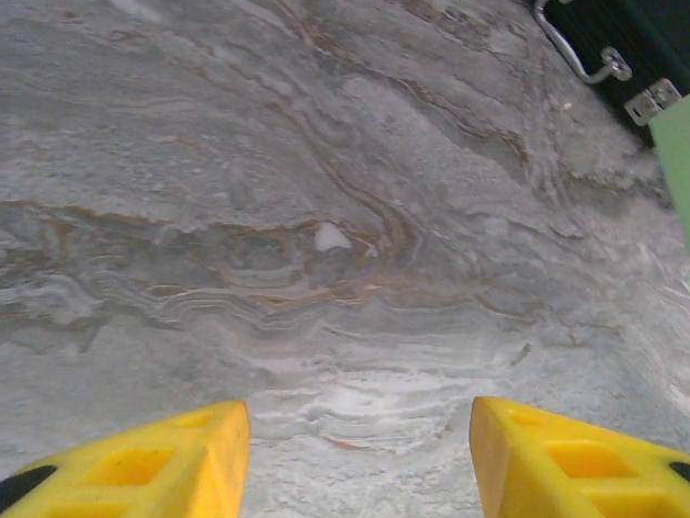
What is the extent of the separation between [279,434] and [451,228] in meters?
0.173

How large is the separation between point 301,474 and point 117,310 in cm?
11.5

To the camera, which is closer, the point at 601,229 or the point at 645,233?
the point at 601,229

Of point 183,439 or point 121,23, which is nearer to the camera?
point 183,439

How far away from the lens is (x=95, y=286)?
196mm

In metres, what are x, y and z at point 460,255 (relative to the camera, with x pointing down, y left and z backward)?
(-0.003, -0.078, -0.290)

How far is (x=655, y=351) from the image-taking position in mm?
338

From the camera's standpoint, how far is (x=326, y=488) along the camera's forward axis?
206mm

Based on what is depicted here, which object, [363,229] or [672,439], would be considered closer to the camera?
[363,229]

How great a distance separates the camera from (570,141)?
39.1 cm

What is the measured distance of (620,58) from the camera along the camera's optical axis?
403 millimetres

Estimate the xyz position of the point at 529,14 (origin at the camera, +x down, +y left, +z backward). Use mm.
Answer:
(-253, -191, -440)

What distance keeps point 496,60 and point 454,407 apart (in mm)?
309

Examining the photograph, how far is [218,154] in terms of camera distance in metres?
0.244

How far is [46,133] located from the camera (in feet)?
0.691

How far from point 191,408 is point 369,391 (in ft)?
0.296

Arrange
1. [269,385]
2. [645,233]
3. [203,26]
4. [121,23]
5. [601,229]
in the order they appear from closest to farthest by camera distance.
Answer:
1. [269,385]
2. [121,23]
3. [203,26]
4. [601,229]
5. [645,233]

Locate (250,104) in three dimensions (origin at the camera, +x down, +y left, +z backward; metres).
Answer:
(-0.094, 0.058, -0.263)

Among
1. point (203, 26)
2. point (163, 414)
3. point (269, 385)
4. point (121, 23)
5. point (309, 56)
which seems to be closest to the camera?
point (163, 414)

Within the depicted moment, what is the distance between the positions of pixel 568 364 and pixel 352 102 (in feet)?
0.776

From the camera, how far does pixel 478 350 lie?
10.60 inches

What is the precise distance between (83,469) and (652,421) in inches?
14.67

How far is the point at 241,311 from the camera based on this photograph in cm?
21.9
